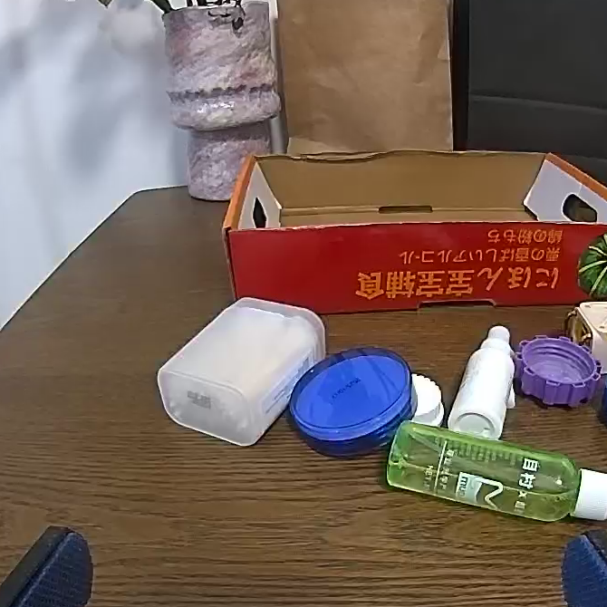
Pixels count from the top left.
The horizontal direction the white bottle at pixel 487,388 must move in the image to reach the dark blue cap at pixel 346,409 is left.
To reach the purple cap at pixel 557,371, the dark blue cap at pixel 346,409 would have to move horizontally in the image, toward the right.
